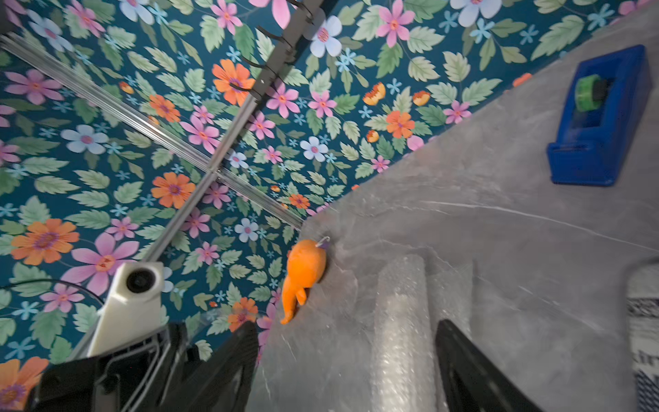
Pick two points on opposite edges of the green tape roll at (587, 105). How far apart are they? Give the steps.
Real size ≈ 4.1 cm
Edges: (587, 76), (588, 110)
Size in pixels = sqrt((588 - 587)^2 + (110 - 76)^2) = 34 px
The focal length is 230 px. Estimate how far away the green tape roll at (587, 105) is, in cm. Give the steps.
Distance from the camera = focal length * real size / size in pixels = 230 * 4.1 / 34 = 27.7 cm
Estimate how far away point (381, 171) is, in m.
0.69
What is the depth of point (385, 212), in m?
0.57
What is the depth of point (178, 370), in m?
0.16
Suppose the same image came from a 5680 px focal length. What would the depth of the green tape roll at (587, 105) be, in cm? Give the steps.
Distance from the camera = focal length * real size / size in pixels = 5680 * 4.1 / 34 = 684.9 cm
